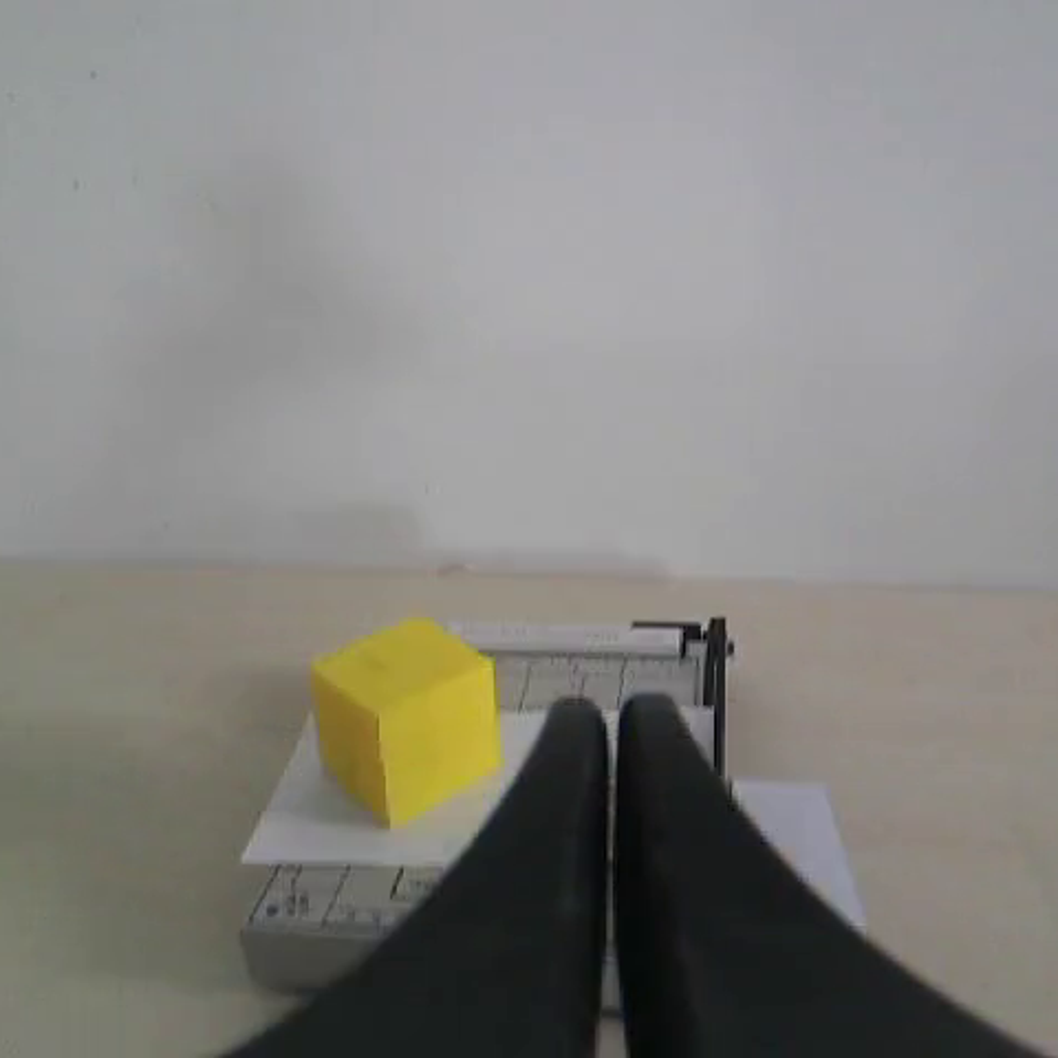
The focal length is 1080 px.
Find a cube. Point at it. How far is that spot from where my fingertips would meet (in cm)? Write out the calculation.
Where the fingertips would meet: pixel (610, 768), depth ≈ 12.0 cm
Cube: pixel (406, 695), depth ≈ 46.5 cm
Ahead = object depth − fingertip depth = 46.5 − 12.0 = 34.5 cm
Right of the fingertips ≈ -8.9 cm
Down from the fingertips ≈ 6.0 cm
Straight-line distance = √(ahead² + right² + down²) = √(34.5² + (-8.9)² + 6.0²) = 36.1 cm
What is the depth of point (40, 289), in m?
0.707
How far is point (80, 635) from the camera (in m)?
0.708
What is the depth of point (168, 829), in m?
0.533
